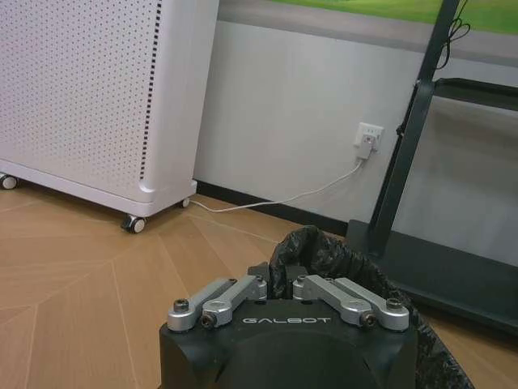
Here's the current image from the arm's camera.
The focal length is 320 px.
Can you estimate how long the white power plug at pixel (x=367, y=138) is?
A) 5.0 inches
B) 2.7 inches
A
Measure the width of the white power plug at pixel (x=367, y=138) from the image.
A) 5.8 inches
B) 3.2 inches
B
